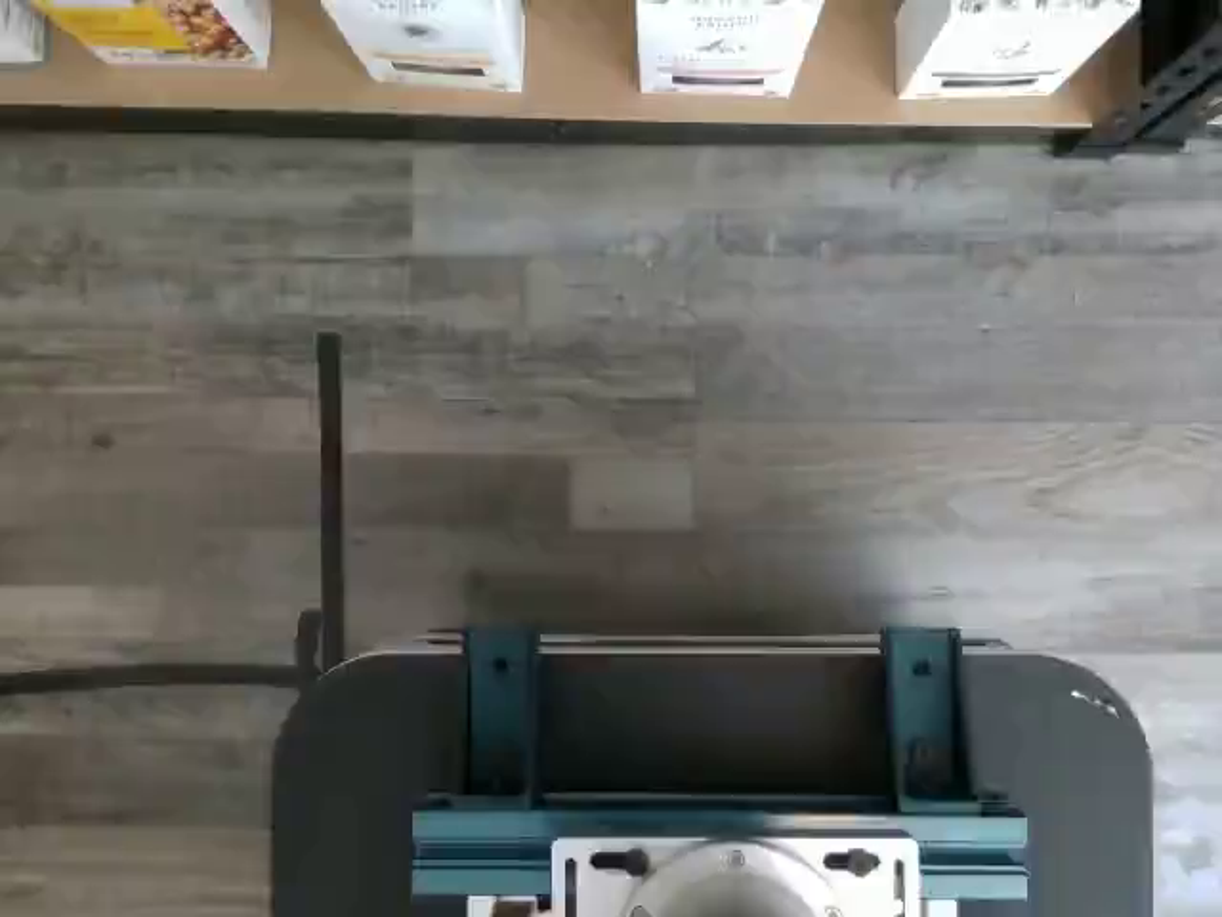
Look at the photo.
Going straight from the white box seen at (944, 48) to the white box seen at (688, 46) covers 177 mm.
